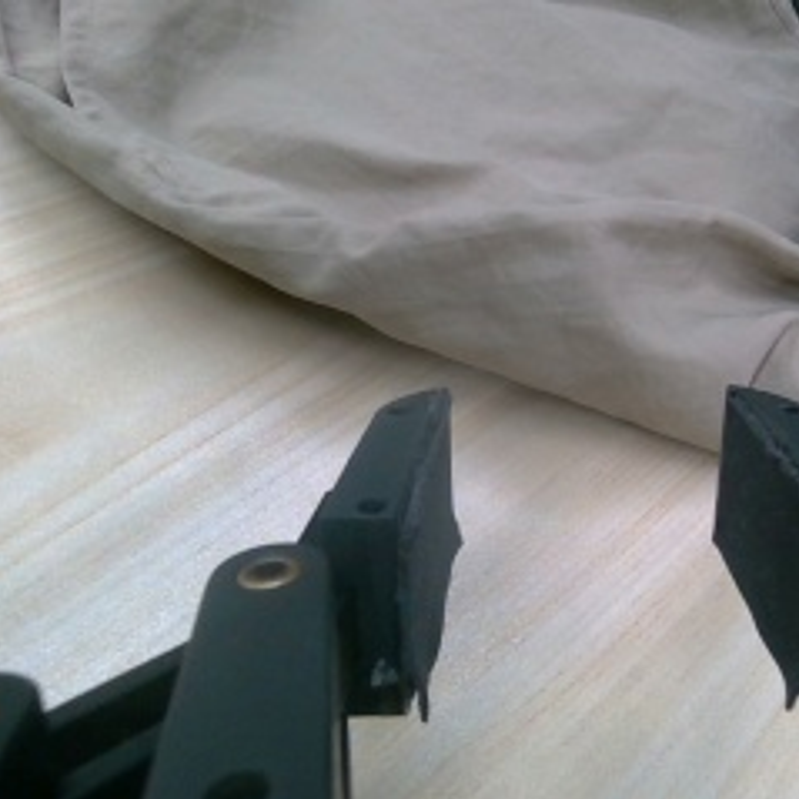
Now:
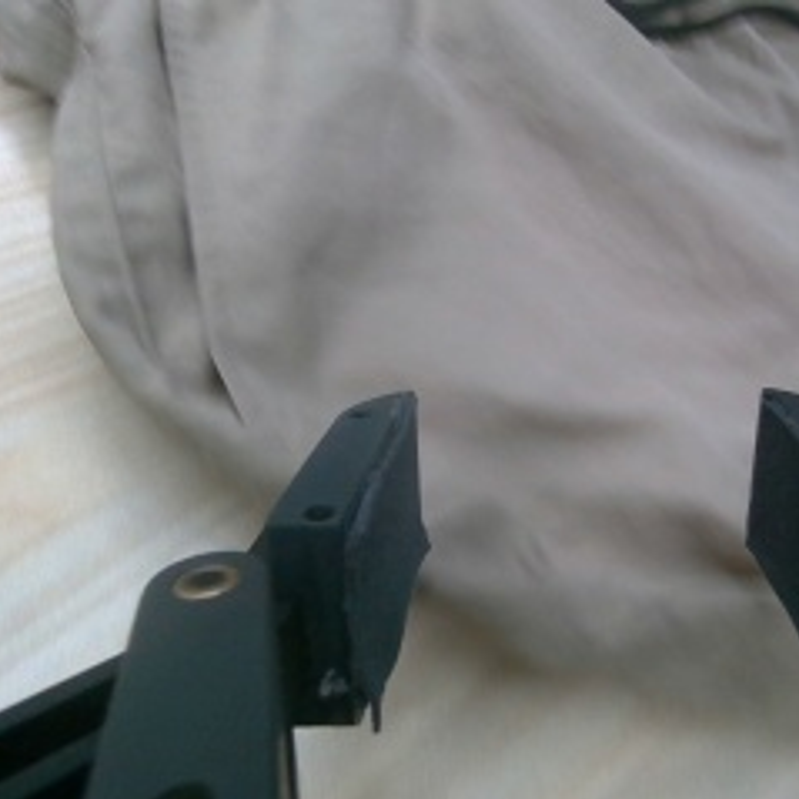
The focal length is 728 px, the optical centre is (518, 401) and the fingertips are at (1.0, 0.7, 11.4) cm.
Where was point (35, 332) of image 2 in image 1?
[1, 261]
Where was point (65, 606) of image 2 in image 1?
[42, 525]
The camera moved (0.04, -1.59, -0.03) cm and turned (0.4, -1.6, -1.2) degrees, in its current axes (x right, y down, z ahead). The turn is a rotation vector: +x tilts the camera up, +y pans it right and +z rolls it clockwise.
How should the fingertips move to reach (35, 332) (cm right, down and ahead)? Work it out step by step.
In image 1: (1, 261)
Lens distortion: small
With the camera's turn undone = (1, 261) rotated by (-0.4, 1.6, 1.2) degrees = (35, 259)
Parallax in y = 259 − 332 = -73 px
Pixels from centre = 259 − 401 = -142 px
Depth = (focal length × move down − pixels from centre × move ahead) / parallax = (728 × (-1.59) − (-142) × (-0.03)) / (-73) = (-1157.52 − 4.26) / (-73) = -1161.78 / (-73) = 15.9 cm
Right of the camera ≈ -10.7 cm
Down from the camera ≈ -1.5 cm
Offset = (right, down, depth) − fingertips = (-10.7, -1.5, 15.9) − (1.0, 0.7, 11.4) = (-11.7, -2.2, 4.5) cm
If I closed now, would that point be between the fingertips? no
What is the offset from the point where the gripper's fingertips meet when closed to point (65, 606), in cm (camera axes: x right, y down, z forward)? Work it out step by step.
In image 1: (42, 525)
Lens distortion: small
With the camera's turn undone = (42, 525) rotated by (-0.4, 1.6, 1.2) degrees = (67, 518)
Parallax in y = 518 − 606 = -88 px
Pixels from centre = 518 − 401 = 117 px
Depth = (focal length × move down − pixels from centre × move ahead) / parallax = (728 × (-1.59) − 117 × (-0.03)) / (-88) = (-1157.52 − (-3.51)) / (-88) = -1154.01 / (-88) = 13.1 cm
Right of the camera = (x − centre x) × depth / focal length = (65 − 518) × 13.1 / 728 = -8.2 cm
Down from the camera = (y − centre y) × depth / focal length = (606 − 401) × 13.1 / 728 = 3.7 cm
Offset = (right, down, depth) − fingertips = (-8.2, 3.7, 13.1) − (1.0, 0.7, 11.4) = (-9.2, 3.0, 1.7) cm
If I closed now, would that point be between the fingertips? no
